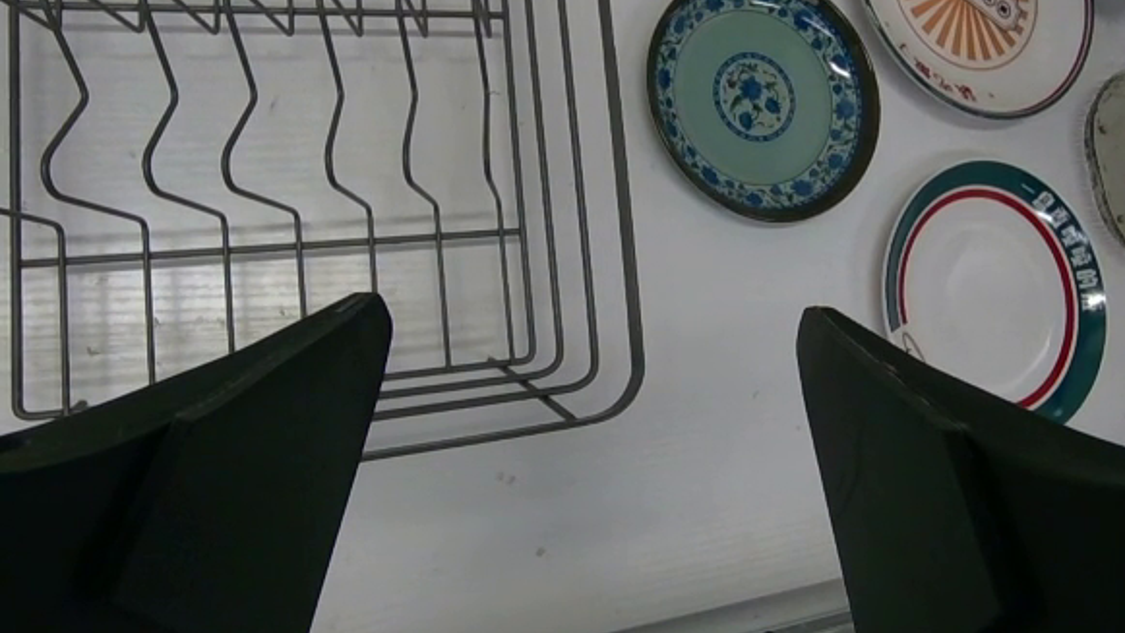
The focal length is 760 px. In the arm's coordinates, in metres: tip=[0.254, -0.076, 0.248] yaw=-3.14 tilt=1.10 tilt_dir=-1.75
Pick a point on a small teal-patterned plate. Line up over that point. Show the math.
Small teal-patterned plate: at (763, 88)
Where the gripper would land: (440, 348)
Gap right in the image ≈ 0.177 m
Gap up in the image ≈ 0.156 m
Image right, in the arm's axes = (cos(yaw), sin(yaw)) = (cos(-3.14), sin(-3.14)) = (-1.000, -0.002)
Image up, in the arm's axes = (-sin(yaw), cos(yaw)) = (0.002, -1.000)
Move = gap right × image right + gap up × image up = 0.177 × (-1.000, -0.002) + 0.156 × (0.002, -1.000) = (-0.177, -0.156) m
New position = tip + move = (0.254, -0.076) + (-0.177, -0.156) = (0.077, -0.232) m
Length of the move = √((-0.177)² + (-0.156)²) = 0.236 m
Lined up before the move (within 0.02 m)? 0.236 ≥ 0.02, so no
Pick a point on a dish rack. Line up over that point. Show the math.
Dish rack: at (306, 30)
Where the gripper would land: (440, 348)
Gap right in the image ≈ -0.074 m
Gap up in the image ≈ 0.152 m
Image right, in the arm's axes = (cos(yaw), sin(yaw)) = (cos(-3.14), sin(-3.14)) = (-1.000, -0.002)
Image up, in the arm's axes = (-sin(yaw), cos(yaw)) = (0.002, -1.000)
Move = gap right × image right + gap up × image up = -0.074 × (-1.000, -0.002) + 0.152 × (0.002, -1.000) = (0.074, -0.152) m
New position = tip + move = (0.254, -0.076) + (0.074, -0.152) = (0.328, -0.228) m
Length of the move = √(0.074² + (-0.152)²) = 0.169 m
Lined up before the move (within 0.02 m)? 0.169 ≥ 0.02, so no
